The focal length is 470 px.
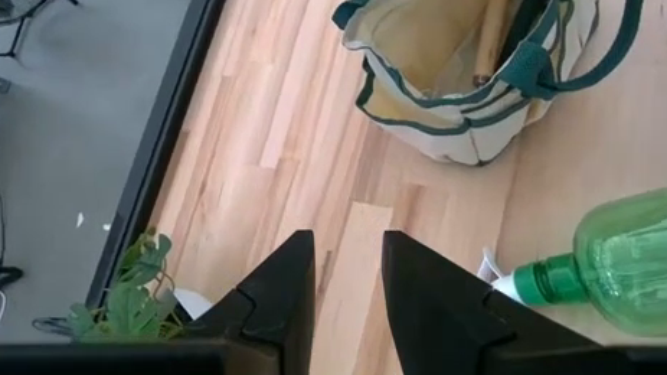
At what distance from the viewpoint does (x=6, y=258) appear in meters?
1.998

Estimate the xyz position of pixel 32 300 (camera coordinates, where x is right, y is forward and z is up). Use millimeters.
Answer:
(-1247, 1860, -468)

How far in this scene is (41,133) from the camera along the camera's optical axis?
7.071 feet

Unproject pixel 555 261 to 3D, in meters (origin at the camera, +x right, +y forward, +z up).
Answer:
(0.155, 0.337, -0.052)

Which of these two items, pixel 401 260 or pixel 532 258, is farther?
pixel 532 258

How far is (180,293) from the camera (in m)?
0.428

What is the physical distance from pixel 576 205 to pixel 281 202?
0.267 metres

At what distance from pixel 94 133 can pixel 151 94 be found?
341 millimetres

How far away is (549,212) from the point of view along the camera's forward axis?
38.0cm

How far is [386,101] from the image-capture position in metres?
0.340

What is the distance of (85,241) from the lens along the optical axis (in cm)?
183.3

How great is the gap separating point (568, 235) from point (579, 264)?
6.4cm

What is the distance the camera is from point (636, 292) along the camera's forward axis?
283mm

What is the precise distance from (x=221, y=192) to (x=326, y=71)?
178 millimetres

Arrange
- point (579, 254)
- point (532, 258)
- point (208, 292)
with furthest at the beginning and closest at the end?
point (208, 292), point (532, 258), point (579, 254)

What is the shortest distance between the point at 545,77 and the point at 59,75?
8.232 feet

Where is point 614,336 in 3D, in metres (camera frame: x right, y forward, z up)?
(0.198, 0.341, -0.105)

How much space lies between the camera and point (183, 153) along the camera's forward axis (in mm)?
558

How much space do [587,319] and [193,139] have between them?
439 millimetres

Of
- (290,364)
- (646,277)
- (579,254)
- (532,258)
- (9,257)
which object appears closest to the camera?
(290,364)

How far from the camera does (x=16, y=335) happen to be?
184.1 centimetres

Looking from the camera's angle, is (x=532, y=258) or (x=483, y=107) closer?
(x=483, y=107)
